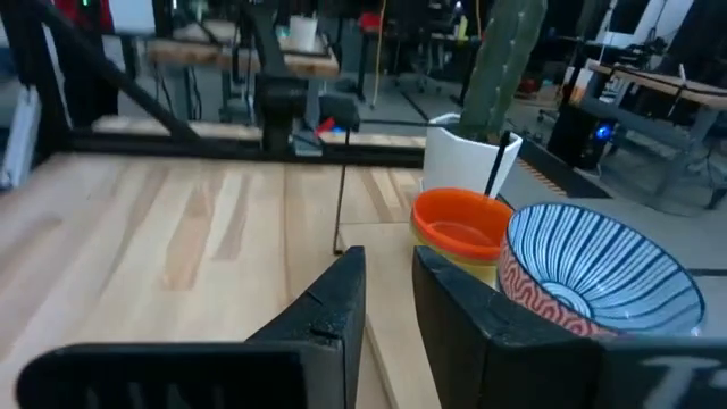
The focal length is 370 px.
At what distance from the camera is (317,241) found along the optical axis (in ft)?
1.623

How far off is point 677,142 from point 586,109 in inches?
32.39

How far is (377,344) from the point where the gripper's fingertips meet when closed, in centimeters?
22.4

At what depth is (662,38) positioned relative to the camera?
344.7cm

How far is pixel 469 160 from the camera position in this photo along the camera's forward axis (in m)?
0.523

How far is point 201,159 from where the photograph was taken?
0.665m

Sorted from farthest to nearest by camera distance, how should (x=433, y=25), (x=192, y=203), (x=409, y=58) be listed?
(x=409, y=58) > (x=433, y=25) > (x=192, y=203)

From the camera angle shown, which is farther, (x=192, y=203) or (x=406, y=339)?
(x=192, y=203)

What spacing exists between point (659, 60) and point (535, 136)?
4.036ft

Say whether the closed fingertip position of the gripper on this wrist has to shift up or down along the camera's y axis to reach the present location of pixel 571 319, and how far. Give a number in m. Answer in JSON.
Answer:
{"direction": "down", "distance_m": 0.044}

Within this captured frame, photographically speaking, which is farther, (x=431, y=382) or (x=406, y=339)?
(x=406, y=339)

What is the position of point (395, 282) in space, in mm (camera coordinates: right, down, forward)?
(35, 80, 379)

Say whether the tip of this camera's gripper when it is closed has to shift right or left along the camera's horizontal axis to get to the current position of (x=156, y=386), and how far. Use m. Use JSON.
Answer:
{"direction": "left", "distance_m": 0.030}

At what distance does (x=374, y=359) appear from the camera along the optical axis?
0.342 m

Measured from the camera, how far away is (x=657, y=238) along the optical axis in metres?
2.447

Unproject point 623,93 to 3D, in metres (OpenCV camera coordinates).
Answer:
(2.379, -1.006, 3.330)

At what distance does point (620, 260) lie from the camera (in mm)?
268

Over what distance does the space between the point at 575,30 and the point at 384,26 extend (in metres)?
2.634

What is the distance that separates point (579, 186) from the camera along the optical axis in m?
3.013

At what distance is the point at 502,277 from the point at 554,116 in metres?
5.268

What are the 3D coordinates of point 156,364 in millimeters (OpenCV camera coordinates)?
(-19, 15, 34)

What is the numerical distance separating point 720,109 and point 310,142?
3221 mm

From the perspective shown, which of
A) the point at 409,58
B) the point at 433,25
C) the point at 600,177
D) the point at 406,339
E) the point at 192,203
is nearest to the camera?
the point at 406,339

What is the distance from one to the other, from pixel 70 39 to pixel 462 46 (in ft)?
15.938

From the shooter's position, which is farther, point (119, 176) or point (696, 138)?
point (696, 138)

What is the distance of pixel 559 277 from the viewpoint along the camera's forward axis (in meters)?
0.282

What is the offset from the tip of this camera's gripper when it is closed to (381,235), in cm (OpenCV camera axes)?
(1.3, 2.0, 34.0)
